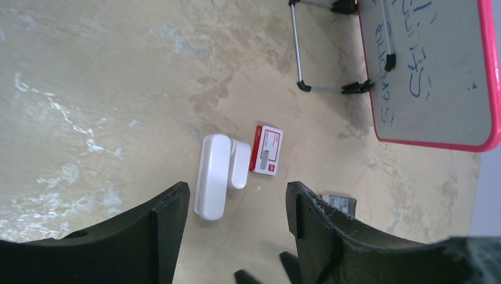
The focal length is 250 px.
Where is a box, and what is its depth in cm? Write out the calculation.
Position in the image: (266, 138)
Opposite edges: (262, 173), (270, 127)
Span in the image = √((270 − 262)² + (173 − 127)²) = 47 px
Actual span ≈ 6.8 cm
Distance from the camera = focal length × actual span ÷ span in the image = 250 × 6.8 ÷ 47 = 36.2 cm
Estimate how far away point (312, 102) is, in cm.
43.4
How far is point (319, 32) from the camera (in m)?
0.446
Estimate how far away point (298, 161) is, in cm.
41.6
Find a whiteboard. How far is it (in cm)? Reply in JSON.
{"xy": [435, 97], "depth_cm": 25.0}
